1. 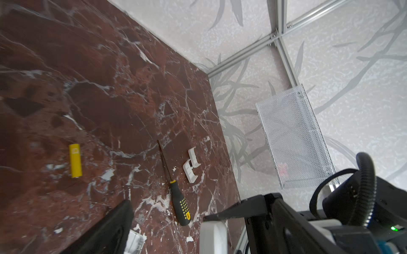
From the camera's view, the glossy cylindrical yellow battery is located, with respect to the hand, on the left.
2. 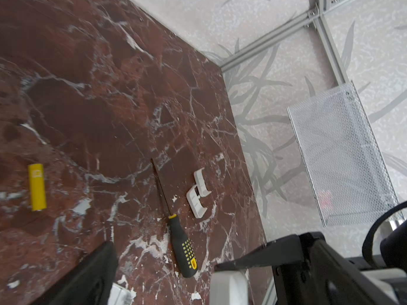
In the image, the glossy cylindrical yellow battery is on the left.
